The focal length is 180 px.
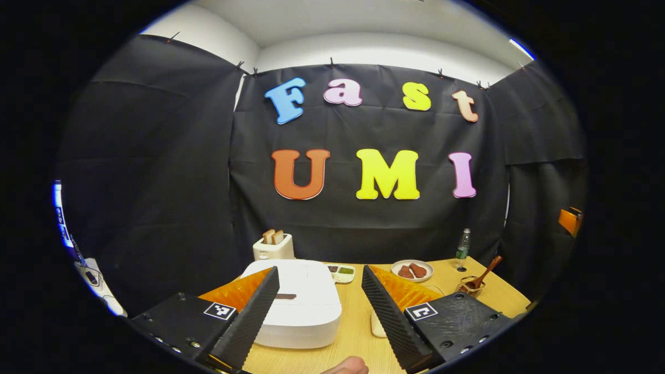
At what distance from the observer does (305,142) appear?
0.91 m

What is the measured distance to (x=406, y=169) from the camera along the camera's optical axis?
86.3cm

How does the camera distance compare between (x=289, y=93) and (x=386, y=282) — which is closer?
(x=386, y=282)

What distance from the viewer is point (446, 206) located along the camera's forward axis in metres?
0.80

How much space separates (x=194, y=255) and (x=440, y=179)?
1344 millimetres

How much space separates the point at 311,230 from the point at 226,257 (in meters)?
0.53

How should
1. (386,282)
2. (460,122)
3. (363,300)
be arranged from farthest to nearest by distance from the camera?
(460,122), (363,300), (386,282)

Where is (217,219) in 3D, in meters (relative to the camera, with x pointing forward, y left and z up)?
(0.788, 0.607, -0.190)

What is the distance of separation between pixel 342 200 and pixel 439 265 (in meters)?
0.61

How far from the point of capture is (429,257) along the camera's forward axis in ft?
2.66

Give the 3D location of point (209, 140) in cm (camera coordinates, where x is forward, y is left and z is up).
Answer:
(73.9, 63.9, 27.8)

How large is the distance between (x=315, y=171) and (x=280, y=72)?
824 millimetres

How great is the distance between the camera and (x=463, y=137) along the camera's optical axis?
2.599ft

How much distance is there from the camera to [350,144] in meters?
0.90

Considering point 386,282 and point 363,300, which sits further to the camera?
point 363,300

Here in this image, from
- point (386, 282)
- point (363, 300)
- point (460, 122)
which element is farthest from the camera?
point (460, 122)

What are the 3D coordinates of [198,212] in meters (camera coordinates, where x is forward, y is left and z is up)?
(0.686, 0.655, -0.141)

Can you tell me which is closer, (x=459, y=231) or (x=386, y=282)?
(x=386, y=282)

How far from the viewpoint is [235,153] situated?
0.89 meters

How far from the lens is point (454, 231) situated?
80.4 cm

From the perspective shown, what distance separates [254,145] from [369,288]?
3.225ft

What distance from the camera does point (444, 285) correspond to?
0.47 metres

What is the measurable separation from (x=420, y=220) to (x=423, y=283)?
39.3 cm
